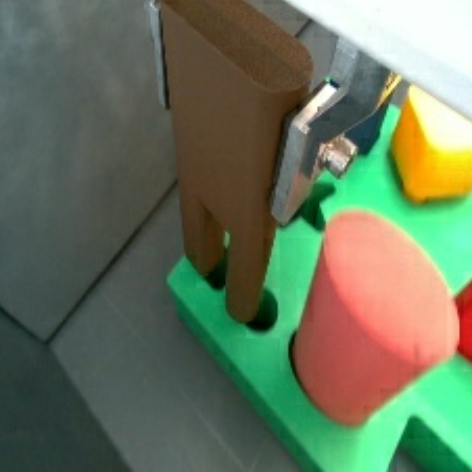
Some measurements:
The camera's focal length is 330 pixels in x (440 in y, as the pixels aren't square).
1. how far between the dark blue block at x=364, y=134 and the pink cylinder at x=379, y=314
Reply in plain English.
About 17.6 cm apart.
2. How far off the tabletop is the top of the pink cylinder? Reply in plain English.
Its top is 15.1 cm up.
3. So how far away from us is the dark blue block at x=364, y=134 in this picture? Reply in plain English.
26.3 cm from the camera.
